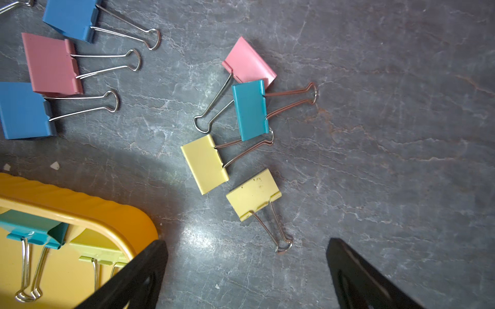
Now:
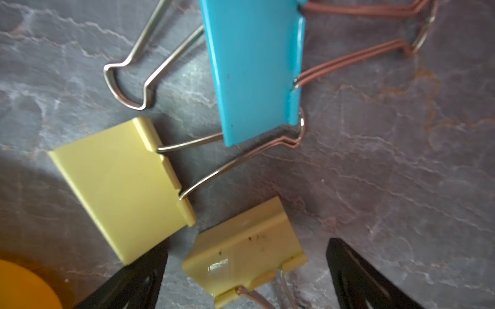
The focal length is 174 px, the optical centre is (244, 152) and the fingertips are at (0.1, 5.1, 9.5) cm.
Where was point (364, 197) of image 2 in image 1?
[309, 168]
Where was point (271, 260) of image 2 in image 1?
[265, 194]
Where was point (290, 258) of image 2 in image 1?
[273, 194]
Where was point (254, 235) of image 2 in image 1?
[255, 178]
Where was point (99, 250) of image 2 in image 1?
[180, 204]
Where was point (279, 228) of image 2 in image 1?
[267, 177]
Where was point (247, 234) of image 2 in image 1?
[253, 178]
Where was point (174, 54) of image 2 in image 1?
[221, 111]
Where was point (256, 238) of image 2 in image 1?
[256, 179]
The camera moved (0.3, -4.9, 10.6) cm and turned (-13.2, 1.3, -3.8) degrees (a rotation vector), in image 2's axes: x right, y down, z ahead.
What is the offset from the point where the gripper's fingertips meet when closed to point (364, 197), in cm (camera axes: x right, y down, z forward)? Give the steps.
In image 1: (309, 168)
Lens distortion: small
With the camera's turn undone = (309, 168) rotated by (13.2, -1.3, 3.8) degrees = (305, 132)
Shift in y = 132 − 197 = -65 px
Pixels from centre = 132 − 152 = -20 px
Depth = (focal length × move down − pixels from centre × move ahead) / shift = (174 × (-4.9) − (-20) × 10.6) / (-65) = (-852.6 − (-212)) / (-65) = -640.6 / (-65) = 9.9 cm
Right of the camera ≈ 6.8 cm
Down from the camera ≈ 2.4 cm
From the fingertips = (right, down, depth) − fingertips = (6.8, 2.4, 9.9) − (0.1, 5.1, 9.5) = (6.7, -2.7, 0.4) cm
If I closed now, would that point be between the fingertips? no
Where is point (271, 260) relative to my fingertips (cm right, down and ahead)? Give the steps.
In image 1: (265, 194)
Lens distortion: small
With the camera's turn undone = (265, 194) rotated by (13.2, -1.3, 3.8) degrees = (259, 154)
Shift in y = 154 − 260 = -106 px
Pixels from centre = 154 − 152 = 2 px
Depth = (focal length × move down − pixels from centre × move ahead) / shift = (174 × (-4.9) − 2 × 10.6) / (-106) = (-852.6 − 21.2) / (-106) = -873.8 / (-106) = 8.2 cm
Right of the camera ≈ 1.3 cm
Down from the camera ≈ 4.8 cm
From the fingertips = (right, down, depth) − fingertips = (1.3, 4.8, 8.2) − (0.1, 5.1, 9.5) = (1.2, -0.3, -1.3) cm
If I closed now, would that point be between the fingertips? yes
